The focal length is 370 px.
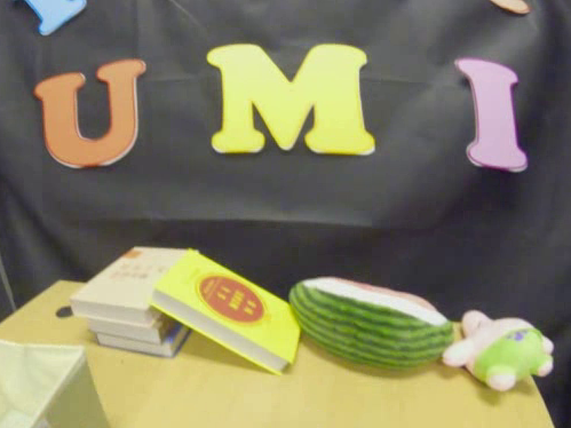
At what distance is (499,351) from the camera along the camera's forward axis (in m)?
0.483

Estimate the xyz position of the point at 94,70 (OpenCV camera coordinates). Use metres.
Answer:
(-0.431, -0.446, 0.770)

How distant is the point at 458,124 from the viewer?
2.427 feet

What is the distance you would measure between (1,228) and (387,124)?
110.2cm

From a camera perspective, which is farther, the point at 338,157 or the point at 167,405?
the point at 338,157

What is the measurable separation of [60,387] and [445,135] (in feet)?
2.807

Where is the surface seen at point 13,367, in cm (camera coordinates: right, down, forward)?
(-34.4, 21.1, 33.4)

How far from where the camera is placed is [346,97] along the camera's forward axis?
75.8cm

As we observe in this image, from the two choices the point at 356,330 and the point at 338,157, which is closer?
the point at 356,330

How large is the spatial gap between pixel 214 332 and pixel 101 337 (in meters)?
0.235

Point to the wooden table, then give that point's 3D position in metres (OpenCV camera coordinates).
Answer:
(200, 396), at (-0.123, 0.322, 0.494)

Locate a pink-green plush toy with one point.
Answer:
(504,350)

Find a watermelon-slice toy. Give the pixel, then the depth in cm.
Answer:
(370, 322), 55.2 cm

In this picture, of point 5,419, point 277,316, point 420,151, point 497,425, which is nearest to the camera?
point 5,419

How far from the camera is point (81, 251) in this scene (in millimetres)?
872

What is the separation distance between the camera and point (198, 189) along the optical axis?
82.1cm

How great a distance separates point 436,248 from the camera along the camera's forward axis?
0.806 metres

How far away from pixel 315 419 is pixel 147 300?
35.7cm

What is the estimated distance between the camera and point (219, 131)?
791 millimetres

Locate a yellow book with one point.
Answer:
(229,310)

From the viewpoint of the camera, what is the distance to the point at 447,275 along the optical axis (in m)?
0.816
